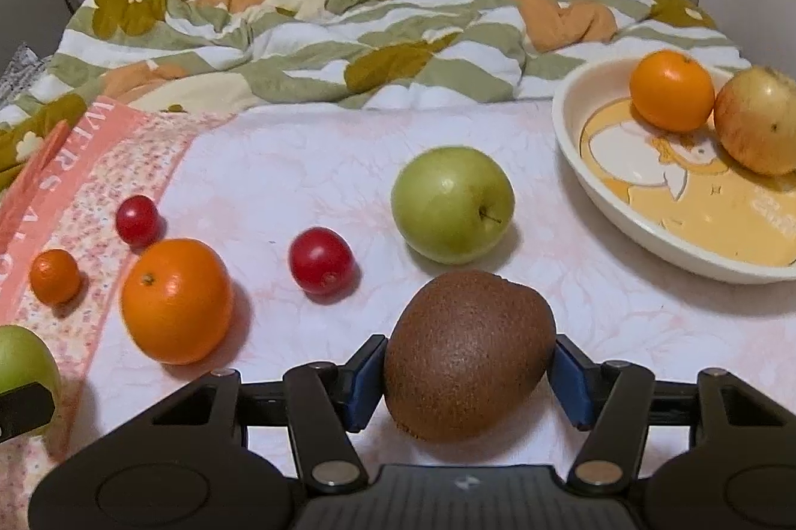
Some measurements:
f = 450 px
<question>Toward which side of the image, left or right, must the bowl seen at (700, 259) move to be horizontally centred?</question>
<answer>left</answer>
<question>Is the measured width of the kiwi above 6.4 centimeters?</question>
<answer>no</answer>
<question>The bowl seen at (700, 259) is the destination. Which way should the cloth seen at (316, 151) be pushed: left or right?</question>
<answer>right</answer>
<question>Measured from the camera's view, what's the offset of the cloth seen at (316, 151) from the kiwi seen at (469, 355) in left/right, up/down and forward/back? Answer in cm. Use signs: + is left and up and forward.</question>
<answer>10, 9, 16</answer>
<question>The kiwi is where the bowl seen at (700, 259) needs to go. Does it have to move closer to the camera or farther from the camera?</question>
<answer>closer</answer>
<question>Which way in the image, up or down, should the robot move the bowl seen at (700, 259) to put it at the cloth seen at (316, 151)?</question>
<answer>up</answer>
